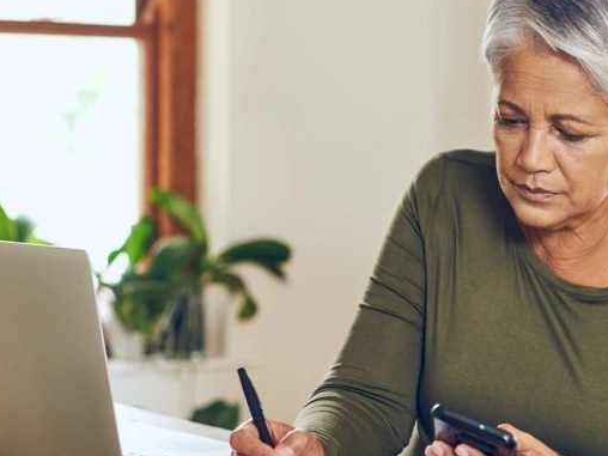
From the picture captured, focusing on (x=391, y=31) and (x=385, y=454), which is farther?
(x=391, y=31)

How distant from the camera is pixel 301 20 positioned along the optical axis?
3.84 meters

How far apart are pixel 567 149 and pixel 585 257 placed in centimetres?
20

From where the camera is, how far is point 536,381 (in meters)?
1.96

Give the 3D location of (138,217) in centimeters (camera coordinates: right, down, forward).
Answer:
(-43, -3, 391)

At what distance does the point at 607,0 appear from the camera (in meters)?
1.82

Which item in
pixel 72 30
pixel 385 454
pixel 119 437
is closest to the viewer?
pixel 119 437

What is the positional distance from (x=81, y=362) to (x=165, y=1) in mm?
2398

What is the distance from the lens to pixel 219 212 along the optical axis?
3.79m

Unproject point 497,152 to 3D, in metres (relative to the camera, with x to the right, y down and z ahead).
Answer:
(0.25, -0.10, 1.93)

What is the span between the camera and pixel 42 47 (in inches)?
148

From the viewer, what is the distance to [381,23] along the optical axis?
3.95 meters

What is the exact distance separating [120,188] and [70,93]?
0.91ft

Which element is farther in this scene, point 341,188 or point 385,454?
point 341,188

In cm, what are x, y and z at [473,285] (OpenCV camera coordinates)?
(23, 8, 204)

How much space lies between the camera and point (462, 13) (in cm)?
399

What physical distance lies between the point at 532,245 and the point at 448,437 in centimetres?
60

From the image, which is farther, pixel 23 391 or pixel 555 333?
pixel 555 333

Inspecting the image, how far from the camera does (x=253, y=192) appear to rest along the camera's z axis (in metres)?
3.79

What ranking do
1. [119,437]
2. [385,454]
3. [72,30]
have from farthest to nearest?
[72,30] → [385,454] → [119,437]

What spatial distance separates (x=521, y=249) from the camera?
2042 mm

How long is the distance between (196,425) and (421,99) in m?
2.12

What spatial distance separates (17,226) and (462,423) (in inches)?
82.6
